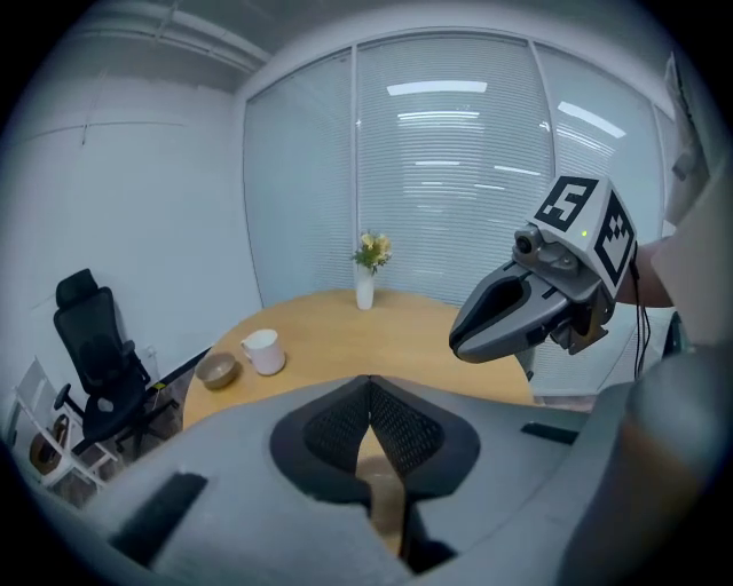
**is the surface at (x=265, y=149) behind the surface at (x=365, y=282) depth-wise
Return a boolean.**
True

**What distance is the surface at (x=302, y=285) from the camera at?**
Roughly 132.7 cm.

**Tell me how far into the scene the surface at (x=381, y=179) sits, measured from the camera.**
Roughly 85.6 cm.

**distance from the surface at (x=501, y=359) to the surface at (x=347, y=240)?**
Roughly 97.9 cm.

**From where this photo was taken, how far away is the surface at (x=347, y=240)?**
Roughly 105.9 cm.

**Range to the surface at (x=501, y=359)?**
Roughly 41.8 cm.

